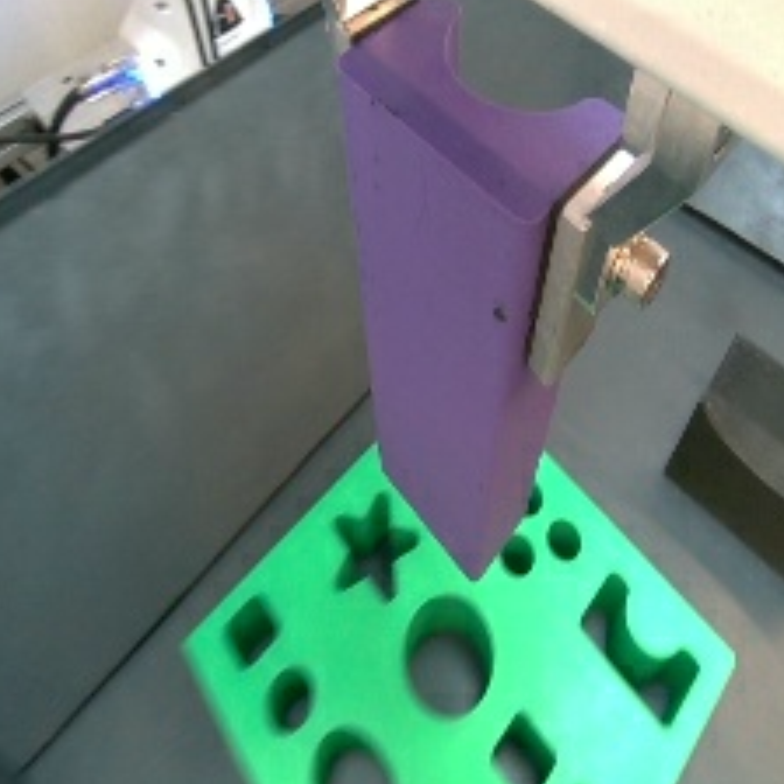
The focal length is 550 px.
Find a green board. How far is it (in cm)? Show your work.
Pixel: (589, 680)
Edge pixels: (201, 626), (705, 626)
Apparent span = 705 - 201 = 504 px
True span ~ 30.0 cm
Distance = focal length * true span / apparent span = 550 * 30.0 / 504 = 32.7 cm
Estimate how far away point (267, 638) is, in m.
0.362
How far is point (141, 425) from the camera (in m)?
0.364
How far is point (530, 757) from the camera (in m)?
0.328
